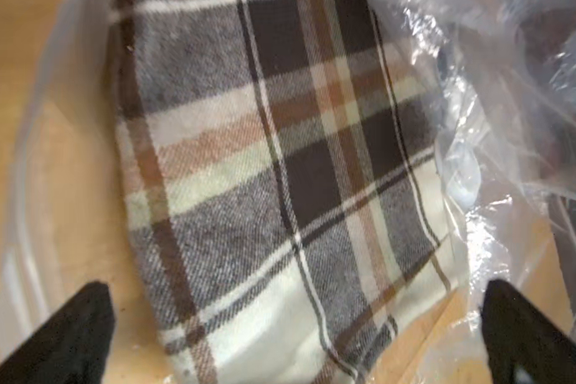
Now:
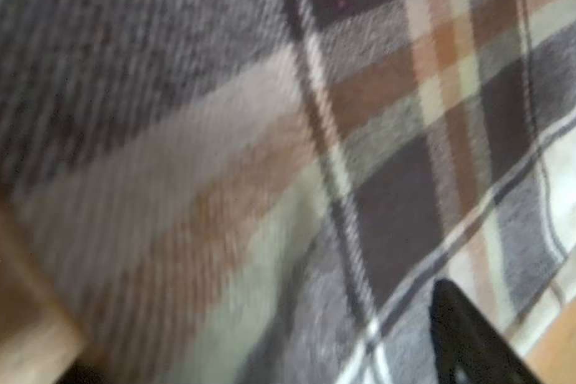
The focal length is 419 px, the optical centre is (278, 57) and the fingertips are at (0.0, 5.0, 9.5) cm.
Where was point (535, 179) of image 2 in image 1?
[408, 184]
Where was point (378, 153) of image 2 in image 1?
[298, 143]
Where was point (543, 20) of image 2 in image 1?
[404, 87]
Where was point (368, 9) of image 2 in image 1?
[290, 71]
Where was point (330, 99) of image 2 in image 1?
[271, 111]
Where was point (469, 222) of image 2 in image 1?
[359, 198]
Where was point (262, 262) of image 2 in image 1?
[229, 168]
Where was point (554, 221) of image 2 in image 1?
[426, 216]
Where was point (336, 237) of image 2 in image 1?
[275, 179]
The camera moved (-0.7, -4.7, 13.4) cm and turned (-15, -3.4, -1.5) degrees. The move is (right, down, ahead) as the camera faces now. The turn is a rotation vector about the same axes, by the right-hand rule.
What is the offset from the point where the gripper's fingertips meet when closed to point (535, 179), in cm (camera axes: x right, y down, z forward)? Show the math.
Same point in image 1: (408, 184)
Lens distortion: small
Without the rotation = (408, 184) rotated by (15, 3.4, 1.5) degrees = (428, 75)
Shift in x = 428 − 535 = -107 px
Pixels from centre = 428 − 278 = 150 px
Depth = (focal length × move right − pixels from centre × move ahead) ÷ shift = (419 × (-0.7) − 150 × 13.4) ÷ (-107) = (-293.3 − 2010) ÷ (-107) = -2303.3 ÷ (-107) = 21.5 cm
Right of the camera ≈ 13.2 cm
Down from the camera ≈ 5.9 cm
From the fingertips = (right, down, depth) − fingertips = (13.2, 5.9, 21.5) − (0.0, 5.0, 9.5) = (13.2, 0.9, 12.0) cm
Between the fingers? no
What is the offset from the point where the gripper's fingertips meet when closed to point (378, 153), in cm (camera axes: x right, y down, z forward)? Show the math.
Same point in image 1: (298, 143)
Lens distortion: small
Without the rotation = (298, 143) rotated by (15, 3.4, 1.5) degrees = (322, 33)
Shift in y = 33 − 153 = -120 px
Pixels from centre = 33 − 57 = -24 px
Depth = (focal length × move down − pixels from centre × move ahead) ÷ shift = (419 × (-4.7) − (-24) × 13.4) ÷ (-120) = (-1969.3 − (-321.6)) ÷ (-120) = -1647.7 ÷ (-120) = 13.7 cm
Right of the camera ≈ 3.3 cm
Down from the camera ≈ 3.0 cm
From the fingertips = (right, down, depth) − fingertips = (3.3, 3.0, 13.7) − (0.0, 5.0, 9.5) = (3.3, -2.0, 4.2) cm
Between the fingers? no
